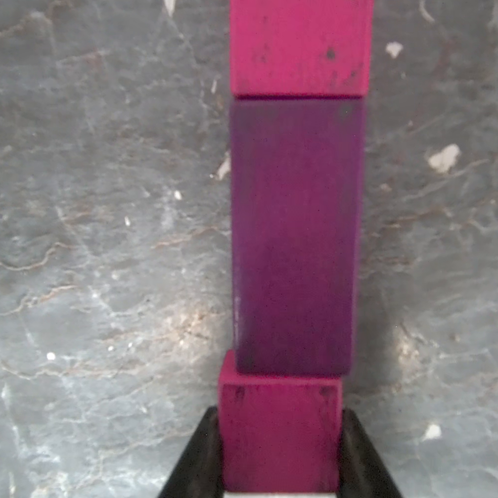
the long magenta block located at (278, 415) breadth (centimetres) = 3
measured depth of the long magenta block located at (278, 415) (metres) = 0.08
